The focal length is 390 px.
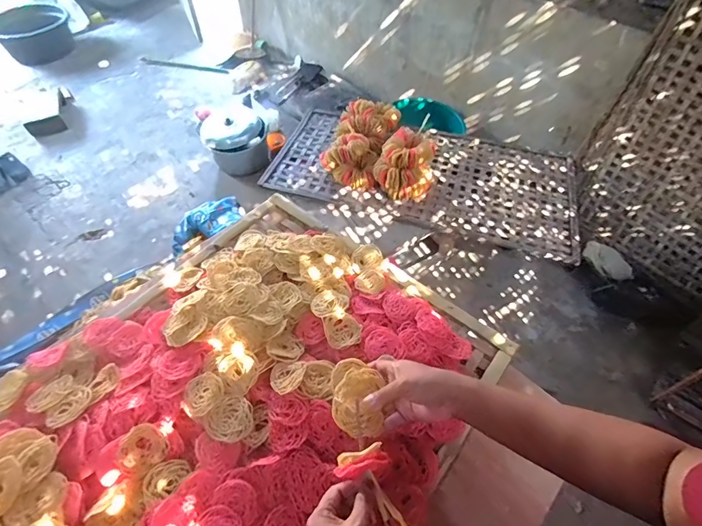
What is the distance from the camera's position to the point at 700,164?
133.1 centimetres

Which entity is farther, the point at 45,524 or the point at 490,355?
the point at 490,355

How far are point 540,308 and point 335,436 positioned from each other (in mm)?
1313

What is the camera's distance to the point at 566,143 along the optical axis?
1.730 meters

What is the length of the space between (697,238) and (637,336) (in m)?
0.407

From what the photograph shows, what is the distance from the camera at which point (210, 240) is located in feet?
2.850

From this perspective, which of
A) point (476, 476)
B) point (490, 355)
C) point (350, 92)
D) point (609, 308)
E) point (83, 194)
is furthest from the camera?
point (350, 92)

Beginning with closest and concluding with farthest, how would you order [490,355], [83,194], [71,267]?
[490,355] < [71,267] < [83,194]

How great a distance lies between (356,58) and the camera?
242.0 cm

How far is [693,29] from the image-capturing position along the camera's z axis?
1219 mm

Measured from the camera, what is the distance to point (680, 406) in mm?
1335

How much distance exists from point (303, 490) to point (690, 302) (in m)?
1.601

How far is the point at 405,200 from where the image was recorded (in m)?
1.529

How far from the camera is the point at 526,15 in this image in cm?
164.9

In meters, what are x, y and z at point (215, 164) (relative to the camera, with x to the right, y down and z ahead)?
(-0.761, -0.551, 2.204)

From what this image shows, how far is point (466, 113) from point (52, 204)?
7.391ft

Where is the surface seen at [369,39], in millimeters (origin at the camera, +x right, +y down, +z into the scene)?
(105, -1307, 2292)

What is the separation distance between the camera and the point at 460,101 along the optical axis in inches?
81.78

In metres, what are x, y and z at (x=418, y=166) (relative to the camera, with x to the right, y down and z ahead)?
(0.246, -0.353, 1.430)

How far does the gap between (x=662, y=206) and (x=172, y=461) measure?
5.686ft

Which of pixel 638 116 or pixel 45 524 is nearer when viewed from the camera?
pixel 45 524

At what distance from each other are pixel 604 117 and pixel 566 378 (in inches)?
40.39

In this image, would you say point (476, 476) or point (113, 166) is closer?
point (476, 476)
